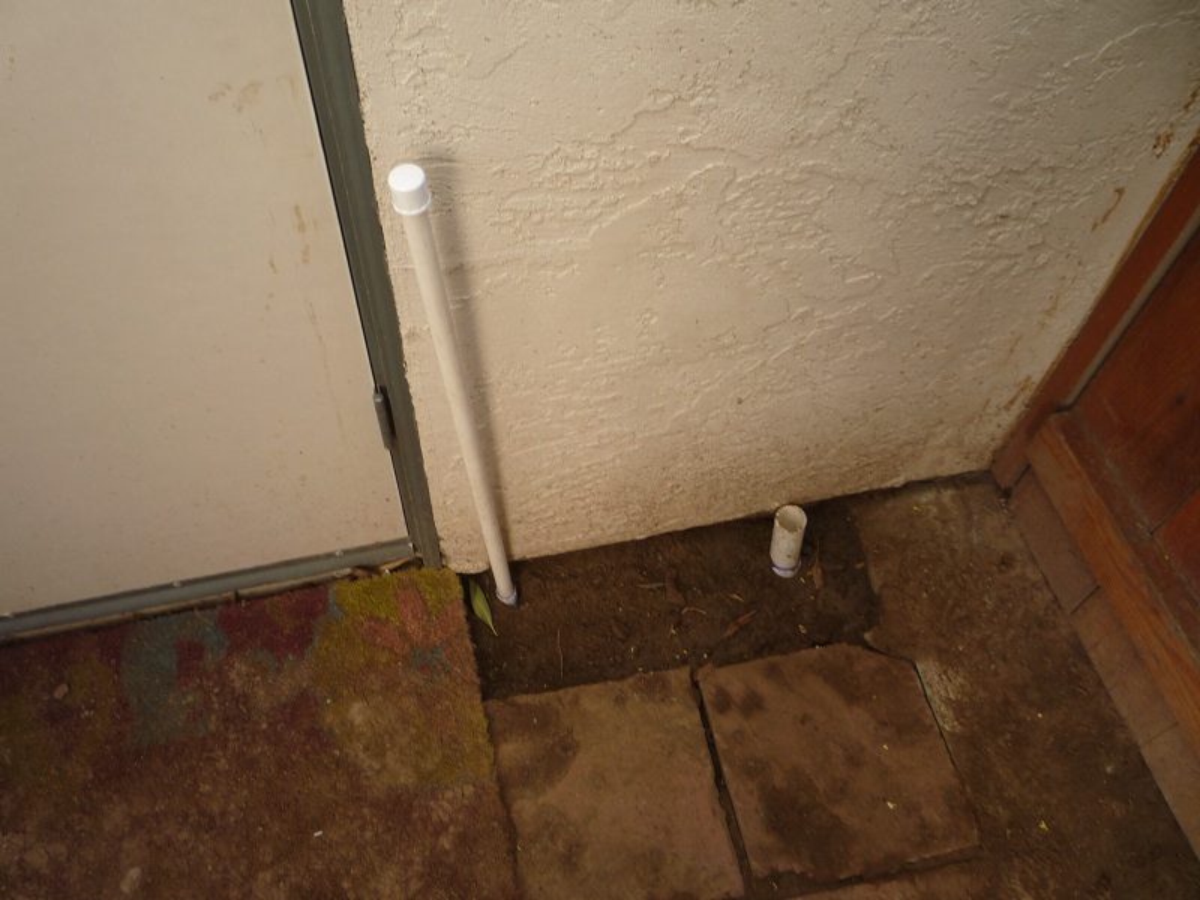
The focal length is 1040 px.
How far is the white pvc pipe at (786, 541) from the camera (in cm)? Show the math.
Edge pixels: (794, 504), (780, 577)
Actual size ≈ 10.4 cm
Size in the image = sqrt((794 - 780)^2 + (577 - 504)^2) = 74 px
Depth = focal length * actual size / size in the image = 1040 * 10.4 / 74 = 146.2 cm
